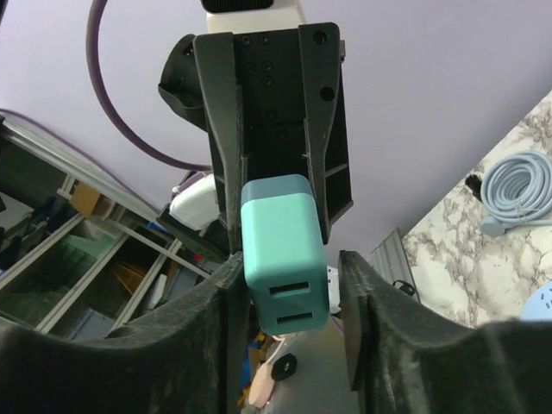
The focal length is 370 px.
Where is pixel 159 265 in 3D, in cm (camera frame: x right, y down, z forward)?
(-82.8, 41.7, 276.6)

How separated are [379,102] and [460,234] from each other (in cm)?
30.3

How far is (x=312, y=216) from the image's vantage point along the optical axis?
123 millimetres

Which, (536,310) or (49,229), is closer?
(536,310)

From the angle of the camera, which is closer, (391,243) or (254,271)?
(254,271)

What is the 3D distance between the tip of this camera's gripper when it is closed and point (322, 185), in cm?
3.5

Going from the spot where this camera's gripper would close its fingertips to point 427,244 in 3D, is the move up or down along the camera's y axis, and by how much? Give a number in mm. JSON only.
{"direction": "down", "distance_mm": 56}

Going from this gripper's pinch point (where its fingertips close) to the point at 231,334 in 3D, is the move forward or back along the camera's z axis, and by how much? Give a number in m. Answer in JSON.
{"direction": "back", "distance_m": 0.049}

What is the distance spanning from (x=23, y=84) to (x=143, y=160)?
26.5cm

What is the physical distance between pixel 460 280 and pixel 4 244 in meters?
2.972

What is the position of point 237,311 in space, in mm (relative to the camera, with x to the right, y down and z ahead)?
(-11, 30, 109)

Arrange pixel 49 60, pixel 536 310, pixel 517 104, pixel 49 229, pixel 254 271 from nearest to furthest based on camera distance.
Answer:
1. pixel 254 271
2. pixel 536 310
3. pixel 517 104
4. pixel 49 60
5. pixel 49 229

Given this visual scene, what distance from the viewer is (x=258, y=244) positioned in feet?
0.386

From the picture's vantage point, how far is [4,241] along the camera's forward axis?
2.680m

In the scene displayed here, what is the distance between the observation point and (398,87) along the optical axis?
0.719 meters

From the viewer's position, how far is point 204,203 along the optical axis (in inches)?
19.24

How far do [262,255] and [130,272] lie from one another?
2.903 metres

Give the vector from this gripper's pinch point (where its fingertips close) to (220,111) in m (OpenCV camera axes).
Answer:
(-0.035, -0.066, 0.038)

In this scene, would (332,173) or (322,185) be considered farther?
(332,173)

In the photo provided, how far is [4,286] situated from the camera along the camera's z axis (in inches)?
98.53

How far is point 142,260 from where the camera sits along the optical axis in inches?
111.99

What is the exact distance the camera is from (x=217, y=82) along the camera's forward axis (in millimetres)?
193

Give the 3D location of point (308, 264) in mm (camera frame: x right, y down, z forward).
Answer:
(10, 17, 112)

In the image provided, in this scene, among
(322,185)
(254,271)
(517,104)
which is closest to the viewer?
(254,271)

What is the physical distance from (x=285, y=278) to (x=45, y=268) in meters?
2.993

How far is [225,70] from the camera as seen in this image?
0.636ft

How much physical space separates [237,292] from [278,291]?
16mm
